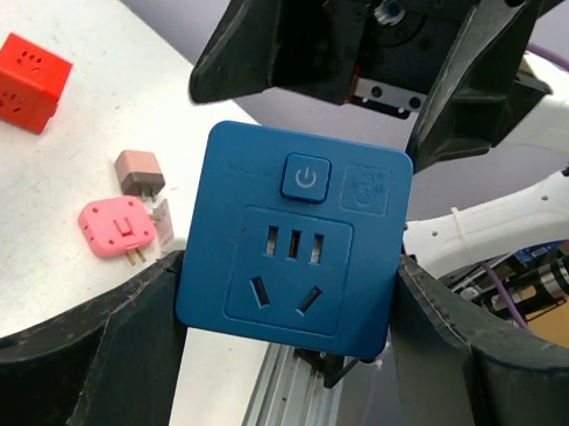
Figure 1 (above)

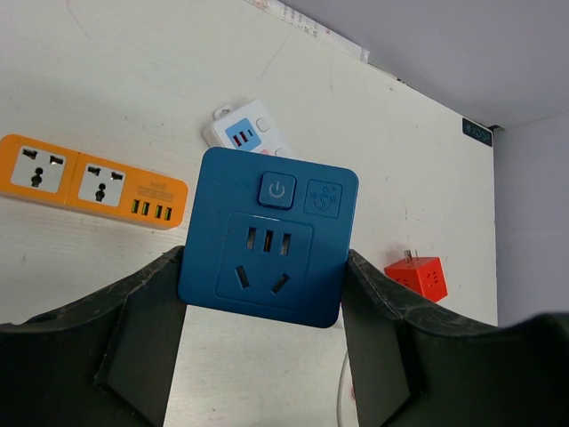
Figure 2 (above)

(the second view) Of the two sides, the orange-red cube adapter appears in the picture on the right.
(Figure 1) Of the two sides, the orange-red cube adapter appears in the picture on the left.
